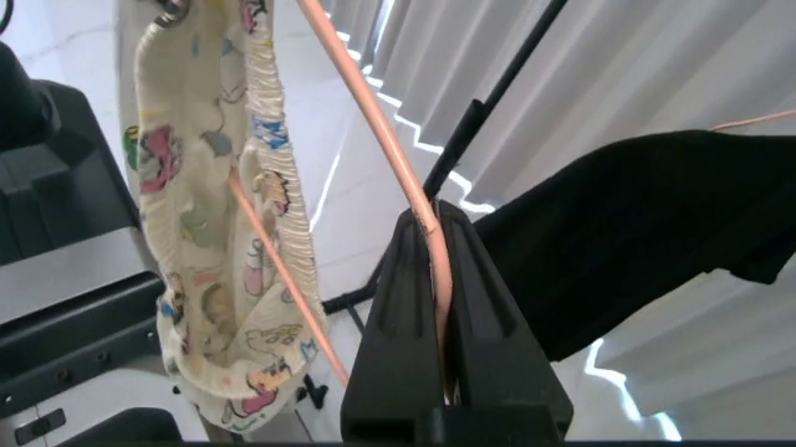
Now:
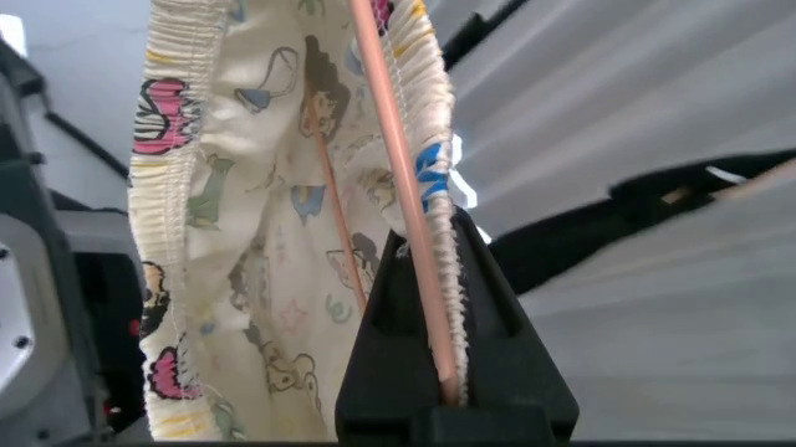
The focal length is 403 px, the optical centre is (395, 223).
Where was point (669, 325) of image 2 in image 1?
[768, 330]
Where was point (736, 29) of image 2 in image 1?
[697, 47]
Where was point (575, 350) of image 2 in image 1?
[678, 388]
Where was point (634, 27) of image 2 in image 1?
[607, 72]
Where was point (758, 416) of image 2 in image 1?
out of view
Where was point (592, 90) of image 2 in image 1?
[591, 133]
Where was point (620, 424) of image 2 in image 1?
out of view
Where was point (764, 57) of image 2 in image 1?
[734, 61]
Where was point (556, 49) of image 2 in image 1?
[544, 110]
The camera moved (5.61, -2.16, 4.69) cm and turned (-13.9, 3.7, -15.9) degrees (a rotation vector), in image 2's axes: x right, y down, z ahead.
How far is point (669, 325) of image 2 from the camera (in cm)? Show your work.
Match in image 1: (768, 330)
Lens distortion: too large to triangulate
Estimated depth: about 107.0 cm
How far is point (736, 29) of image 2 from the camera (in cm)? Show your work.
Match in image 1: (697, 47)
Lens distortion: small
Without the rotation = (697, 47) rotated by (13.9, -3.7, 15.9) degrees = (742, 28)
Parallax in x = 742 - 736 = 6 px, too small to triangulate
Estimated depth: about 85.8 cm
